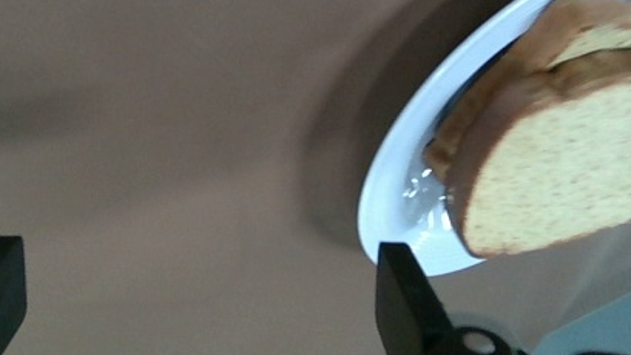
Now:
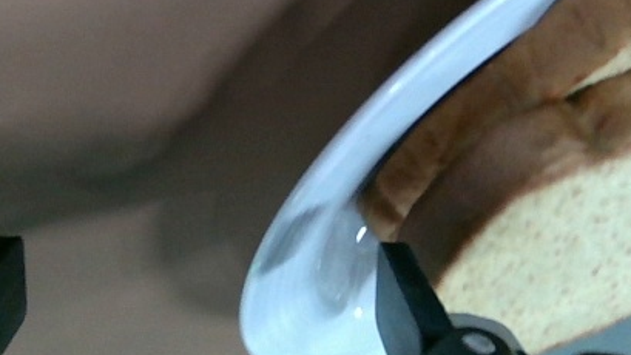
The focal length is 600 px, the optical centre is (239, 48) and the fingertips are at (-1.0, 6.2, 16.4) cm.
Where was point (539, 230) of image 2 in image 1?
[533, 143]
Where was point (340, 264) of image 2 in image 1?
[413, 193]
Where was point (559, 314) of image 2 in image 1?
[555, 213]
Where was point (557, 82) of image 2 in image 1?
[541, 60]
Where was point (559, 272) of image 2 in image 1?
[550, 177]
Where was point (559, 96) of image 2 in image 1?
[543, 68]
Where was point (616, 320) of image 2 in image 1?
[597, 229]
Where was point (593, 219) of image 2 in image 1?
[567, 140]
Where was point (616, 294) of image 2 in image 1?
[592, 203]
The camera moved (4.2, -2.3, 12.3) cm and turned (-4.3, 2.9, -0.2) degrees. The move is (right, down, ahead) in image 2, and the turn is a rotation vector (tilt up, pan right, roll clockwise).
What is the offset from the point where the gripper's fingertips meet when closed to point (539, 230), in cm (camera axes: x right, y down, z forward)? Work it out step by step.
In image 1: (533, 143)
Lens distortion: small
Corrected for the turn = (533, 143) rotated by (4.3, -2.9, 0.2) degrees = (494, 97)
Shift in y = 97 - 230 = -133 px
Pixels from centre = 97 - 48 = 49 px
Depth = (focal length * move down - pixels from centre * move ahead) / shift = (600 * (-2.3) - 49 * 12.3) / (-133) = (-1380 - 602.7) / (-133) = -1982.7 / (-133) = 14.9 cm
Right of the camera = (x - centre x) * depth / focal length = (539 - 239) * 14.9 / 600 = 7.5 cm
Down from the camera = (y - centre y) * depth / focal length = (230 - 48) * 14.9 / 600 = 4.5 cm
Offset = (right, down, depth) - fingertips = (7.5, 4.5, 14.9) - (-1.0, 6.2, 16.4) = (8.5, -1.7, -1.5) cm
Would closing now pinch that exact spot? no
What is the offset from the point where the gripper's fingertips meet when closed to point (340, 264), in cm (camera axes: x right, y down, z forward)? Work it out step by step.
In image 1: (413, 193)
Lens distortion: small
Corrected for the turn = (413, 193) rotated by (4.3, -2.9, 0.2) degrees = (378, 145)
Shift in y = 145 - 264 = -119 px
Pixels from centre = 145 - 48 = 97 px
Depth = (focal length * move down - pixels from centre * move ahead) / shift = (600 * (-2.3) - 97 * 12.3) / (-119) = (-1380 - 1193.1) / (-119) = -2573.1 / (-119) = 21.6 cm
Right of the camera = (x - centre x) * depth / focal length = (340 - 239) * 21.6 / 600 = 3.6 cm
Down from the camera = (y - centre y) * depth / focal length = (264 - 48) * 21.6 / 600 = 7.8 cm
Offset = (right, down, depth) - fingertips = (3.6, 7.8, 21.6) - (-1.0, 6.2, 16.4) = (4.6, 1.6, 5.2) cm
Would closing now pinch that exact spot? no
